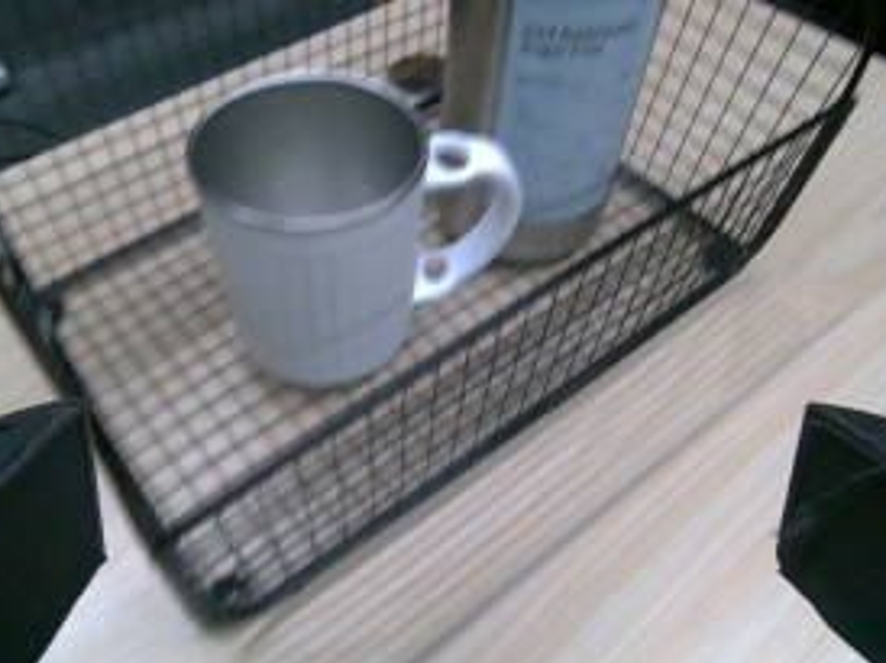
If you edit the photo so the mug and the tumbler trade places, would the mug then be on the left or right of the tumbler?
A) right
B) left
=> A)
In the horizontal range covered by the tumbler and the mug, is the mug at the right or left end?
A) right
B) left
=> B)
